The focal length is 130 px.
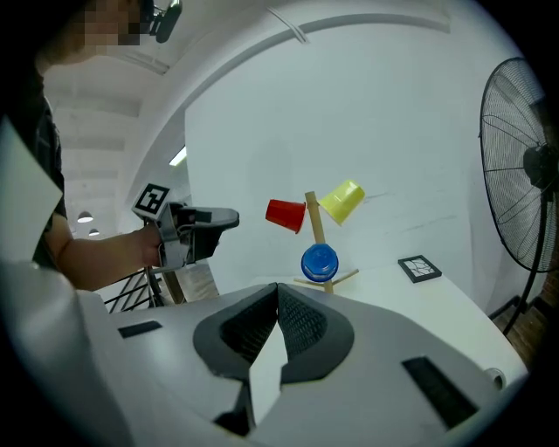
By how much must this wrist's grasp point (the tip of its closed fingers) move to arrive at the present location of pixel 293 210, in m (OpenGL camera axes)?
(0.033, 0.076, -0.157)

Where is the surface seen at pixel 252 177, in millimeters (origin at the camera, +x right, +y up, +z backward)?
(-133, 217, -618)

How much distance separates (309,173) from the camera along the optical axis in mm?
520

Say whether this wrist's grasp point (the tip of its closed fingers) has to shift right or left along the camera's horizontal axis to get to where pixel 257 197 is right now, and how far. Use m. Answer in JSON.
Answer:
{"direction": "left", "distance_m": 0.103}

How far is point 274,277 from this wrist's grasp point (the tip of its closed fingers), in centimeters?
58.1

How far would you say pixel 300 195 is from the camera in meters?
0.548

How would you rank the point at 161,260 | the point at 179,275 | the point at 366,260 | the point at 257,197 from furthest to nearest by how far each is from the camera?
the point at 179,275 > the point at 257,197 > the point at 366,260 > the point at 161,260

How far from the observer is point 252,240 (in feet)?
2.202

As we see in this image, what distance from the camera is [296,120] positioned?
0.498 metres

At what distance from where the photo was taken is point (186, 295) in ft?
6.597

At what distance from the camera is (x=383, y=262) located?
0.452 meters

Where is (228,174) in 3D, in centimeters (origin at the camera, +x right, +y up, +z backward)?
(-28.2, 26.2, -67.0)

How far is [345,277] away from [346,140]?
498 mm

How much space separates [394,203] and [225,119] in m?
0.954

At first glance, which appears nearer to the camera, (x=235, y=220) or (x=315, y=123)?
(x=235, y=220)

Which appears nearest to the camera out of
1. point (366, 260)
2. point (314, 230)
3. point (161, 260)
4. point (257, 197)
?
point (161, 260)

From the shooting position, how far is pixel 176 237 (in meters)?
0.186

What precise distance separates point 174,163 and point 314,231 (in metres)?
3.842

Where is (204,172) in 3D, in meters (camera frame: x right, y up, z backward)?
(-0.475, 0.314, -0.738)

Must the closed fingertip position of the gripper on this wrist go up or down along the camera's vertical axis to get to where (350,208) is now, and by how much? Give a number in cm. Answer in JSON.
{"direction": "up", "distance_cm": 7.9}

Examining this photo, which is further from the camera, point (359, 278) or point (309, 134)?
point (309, 134)

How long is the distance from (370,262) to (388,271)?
79mm

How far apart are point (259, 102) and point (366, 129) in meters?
0.530

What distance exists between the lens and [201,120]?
70.2 cm

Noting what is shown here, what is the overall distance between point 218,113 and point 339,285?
3.672ft

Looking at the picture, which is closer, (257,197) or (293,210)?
(293,210)

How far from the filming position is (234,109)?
59.6 cm
